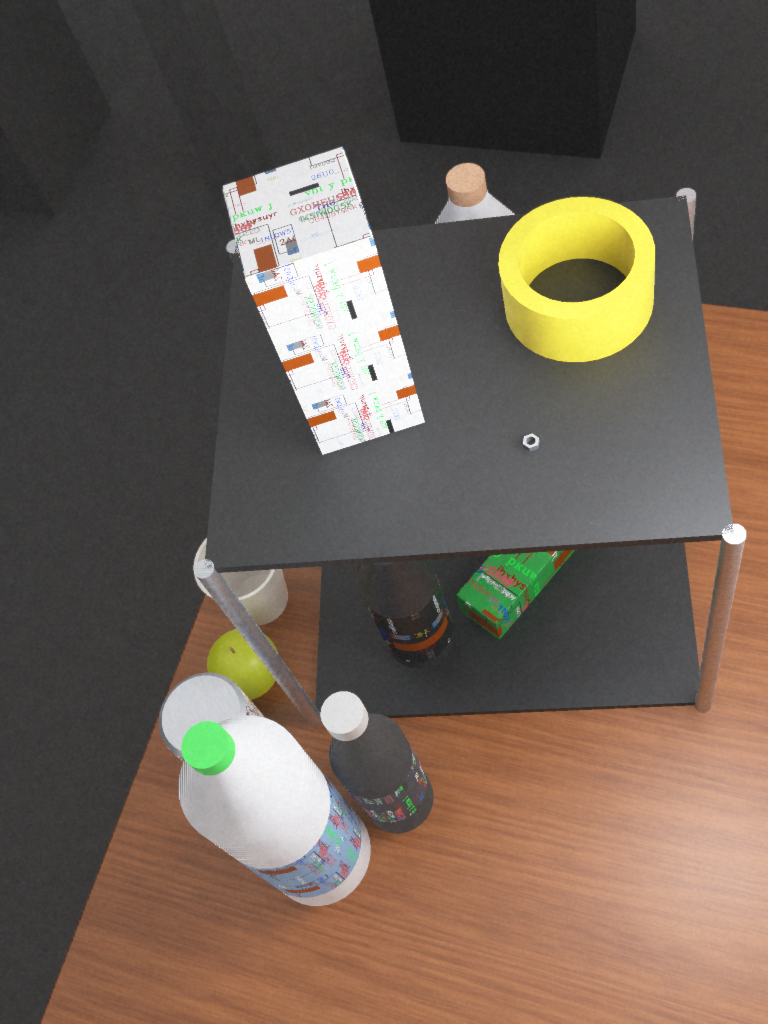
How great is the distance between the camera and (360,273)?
2.105ft

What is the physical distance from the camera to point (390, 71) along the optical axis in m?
2.146

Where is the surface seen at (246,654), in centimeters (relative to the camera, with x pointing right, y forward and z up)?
(-12.0, 101.8, -12.5)

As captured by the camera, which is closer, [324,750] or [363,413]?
[363,413]

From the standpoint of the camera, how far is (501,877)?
3.109ft

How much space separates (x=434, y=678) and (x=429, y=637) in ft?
0.201

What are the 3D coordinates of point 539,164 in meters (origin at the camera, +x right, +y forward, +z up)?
(0.296, 2.214, 0.661)

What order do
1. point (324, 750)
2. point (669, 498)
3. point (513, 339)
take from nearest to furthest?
point (669, 498) < point (513, 339) < point (324, 750)

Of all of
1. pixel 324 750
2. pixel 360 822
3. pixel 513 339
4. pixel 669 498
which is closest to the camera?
pixel 669 498

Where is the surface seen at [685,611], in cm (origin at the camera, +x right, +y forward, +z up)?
(26.3, 101.7, -8.7)

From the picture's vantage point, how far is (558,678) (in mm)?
1009

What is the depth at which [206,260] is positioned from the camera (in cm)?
225.2

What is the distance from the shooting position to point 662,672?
0.995m

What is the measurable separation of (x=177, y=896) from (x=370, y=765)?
0.867 ft

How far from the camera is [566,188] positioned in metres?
2.174

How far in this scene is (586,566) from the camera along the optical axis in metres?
1.054

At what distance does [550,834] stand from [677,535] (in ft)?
1.160

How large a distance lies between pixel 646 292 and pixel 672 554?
35.3 cm

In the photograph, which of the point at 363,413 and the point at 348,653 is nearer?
the point at 363,413

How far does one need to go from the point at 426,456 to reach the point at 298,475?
8.7 cm

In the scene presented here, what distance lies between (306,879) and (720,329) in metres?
0.664

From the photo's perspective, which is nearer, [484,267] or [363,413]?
[363,413]

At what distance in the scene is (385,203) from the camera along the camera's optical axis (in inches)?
88.09
